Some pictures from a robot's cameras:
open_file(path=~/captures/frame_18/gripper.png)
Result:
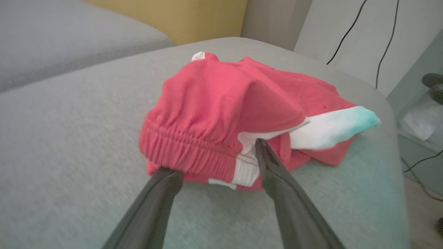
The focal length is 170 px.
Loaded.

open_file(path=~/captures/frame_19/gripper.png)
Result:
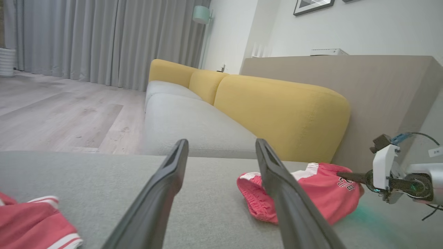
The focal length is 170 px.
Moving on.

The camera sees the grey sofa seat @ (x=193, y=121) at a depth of 83 centimeters.
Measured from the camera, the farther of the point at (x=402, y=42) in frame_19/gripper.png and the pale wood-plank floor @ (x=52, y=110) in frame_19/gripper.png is the pale wood-plank floor @ (x=52, y=110) in frame_19/gripper.png.
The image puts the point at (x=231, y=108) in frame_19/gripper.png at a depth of 136 centimeters.
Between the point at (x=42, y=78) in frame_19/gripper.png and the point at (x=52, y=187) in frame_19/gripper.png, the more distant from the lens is the point at (x=42, y=78) in frame_19/gripper.png.
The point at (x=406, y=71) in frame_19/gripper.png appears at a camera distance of 64 centimeters.
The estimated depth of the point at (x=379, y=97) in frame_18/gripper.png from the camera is 37 centimeters.
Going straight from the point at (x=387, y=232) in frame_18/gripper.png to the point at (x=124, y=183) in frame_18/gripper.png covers 23 centimeters.
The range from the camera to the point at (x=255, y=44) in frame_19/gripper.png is 188 centimeters.
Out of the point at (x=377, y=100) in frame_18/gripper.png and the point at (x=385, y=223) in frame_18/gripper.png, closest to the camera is the point at (x=385, y=223) in frame_18/gripper.png.
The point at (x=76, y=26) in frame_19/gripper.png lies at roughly 266 centimeters from the camera.
